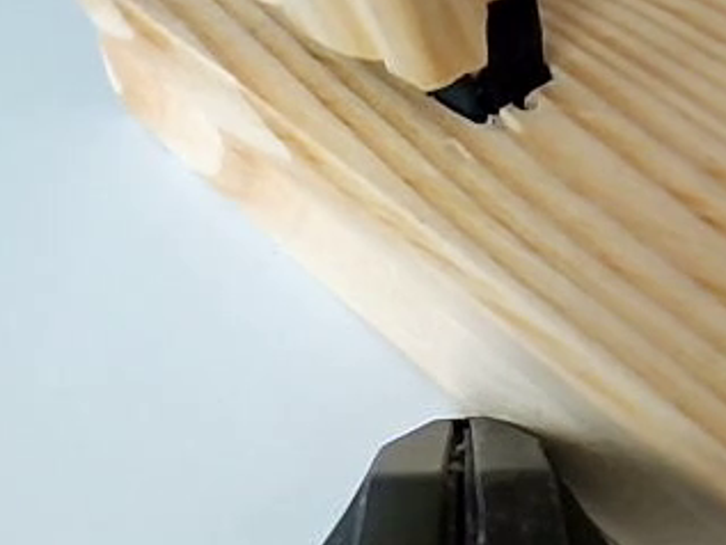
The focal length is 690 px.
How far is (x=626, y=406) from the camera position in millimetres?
72

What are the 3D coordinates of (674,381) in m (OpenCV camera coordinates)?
(0.034, 0.012, 0.072)

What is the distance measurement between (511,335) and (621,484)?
0.023 m

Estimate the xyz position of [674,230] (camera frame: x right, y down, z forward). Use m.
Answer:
(0.039, -0.005, 0.085)

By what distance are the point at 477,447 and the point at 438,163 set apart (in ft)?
0.125

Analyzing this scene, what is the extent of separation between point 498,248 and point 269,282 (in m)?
0.059

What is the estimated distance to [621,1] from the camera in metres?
0.113

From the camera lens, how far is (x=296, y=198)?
0.119 m

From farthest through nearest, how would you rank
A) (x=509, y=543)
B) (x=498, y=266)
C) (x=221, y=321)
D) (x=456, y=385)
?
1. (x=221, y=321)
2. (x=456, y=385)
3. (x=498, y=266)
4. (x=509, y=543)

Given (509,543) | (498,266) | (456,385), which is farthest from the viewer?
(456,385)

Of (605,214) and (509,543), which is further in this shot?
(605,214)

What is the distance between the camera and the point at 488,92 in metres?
0.100

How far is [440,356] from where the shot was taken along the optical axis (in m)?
0.105

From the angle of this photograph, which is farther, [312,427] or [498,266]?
[312,427]

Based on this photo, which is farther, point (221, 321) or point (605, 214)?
point (221, 321)

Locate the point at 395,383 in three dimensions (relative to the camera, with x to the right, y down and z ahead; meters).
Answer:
(0.005, 0.019, 0.116)

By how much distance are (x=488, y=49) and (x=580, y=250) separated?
3.3 cm

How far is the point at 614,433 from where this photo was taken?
0.243 feet

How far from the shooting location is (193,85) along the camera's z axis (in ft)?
0.422

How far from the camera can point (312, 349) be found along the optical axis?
123mm

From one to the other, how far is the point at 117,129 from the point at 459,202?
0.096 metres

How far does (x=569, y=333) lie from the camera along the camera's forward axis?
7.6 cm
